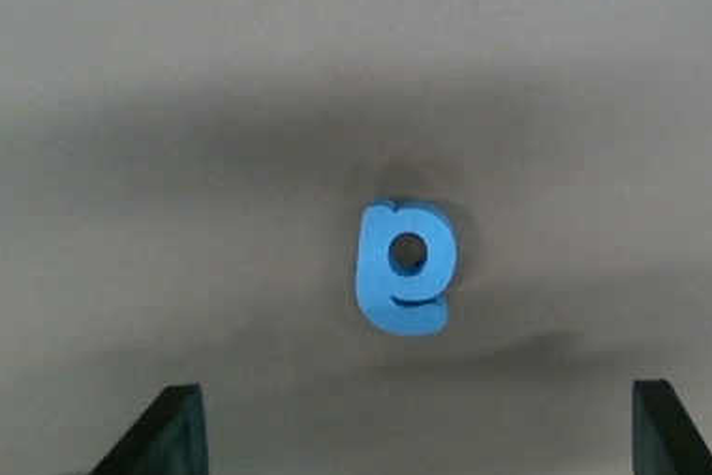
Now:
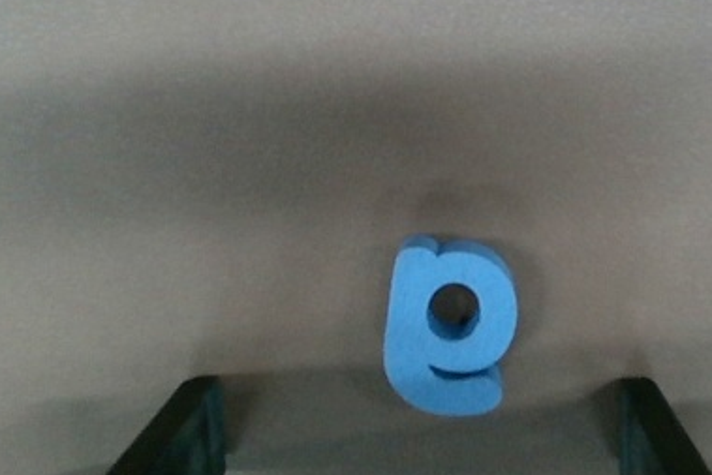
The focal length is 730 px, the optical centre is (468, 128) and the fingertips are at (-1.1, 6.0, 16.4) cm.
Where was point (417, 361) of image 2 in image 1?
[381, 293]
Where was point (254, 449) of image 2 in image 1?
[255, 372]
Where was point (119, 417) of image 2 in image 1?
[144, 360]
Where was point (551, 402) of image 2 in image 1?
[491, 325]
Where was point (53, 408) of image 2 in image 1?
[92, 354]
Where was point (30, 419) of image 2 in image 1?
[75, 364]
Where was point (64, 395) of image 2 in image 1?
[102, 343]
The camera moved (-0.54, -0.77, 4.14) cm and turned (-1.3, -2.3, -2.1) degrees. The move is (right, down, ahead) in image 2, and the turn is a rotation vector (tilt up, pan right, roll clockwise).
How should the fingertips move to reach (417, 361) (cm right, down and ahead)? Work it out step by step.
Match in image 1: (381, 293)
Lens distortion: small
Corrected for the turn = (381, 293) rotated by (1.3, 2.3, 2.1) degrees = (405, 272)
Shift in y = 272 - 361 = -89 px
Pixels from centre = 272 - 128 = 144 px
Depth = (focal length * move down - pixels from centre * move ahead) / shift = (730 * (-0.77) - 144 * 4.14) / (-89) = (-562.1 - 596.16) / (-89) = -1158.26 / (-89) = 13.0 cm
Right of the camera = (x - centre x) * depth / focal length = (417 - 468) * 13.0 / 730 = -0.9 cm
Down from the camera = (y - centre y) * depth / focal length = (361 - 128) * 13.0 / 730 = 4.1 cm
From the fingertips = (right, down, depth) - fingertips = (-0.9, 4.1, 13.0) - (-1.1, 6.0, 16.4) = (0.2, -1.9, -3.4) cm
Is that point where the fingertips would close? no
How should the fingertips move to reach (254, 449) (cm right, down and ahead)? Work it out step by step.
Match in image 1: (255, 372)
Lens distortion: small
Corrected for the turn = (255, 372) rotated by (1.3, 2.3, 2.1) degrees = (280, 344)
Shift in y = 344 - 449 = -105 px
Pixels from centre = 344 - 128 = 216 px
Depth = (focal length * move down - pixels from centre * move ahead) / shift = (730 * (-0.77) - 216 * 4.14) / (-105) = (-562.1 - 894.24) / (-105) = -1456.34 / (-105) = 13.9 cm
Right of the camera = (x - centre x) * depth / focal length = (254 - 468) * 13.9 / 730 = -4.1 cm
Down from the camera = (y - centre y) * depth / focal length = (449 - 128) * 13.9 / 730 = 6.1 cm
From the fingertips = (right, down, depth) - fingertips = (-4.1, 6.1, 13.9) - (-1.1, 6.0, 16.4) = (-3.0, 0.1, -2.5) cm
Is that point where the fingertips would close? maybe
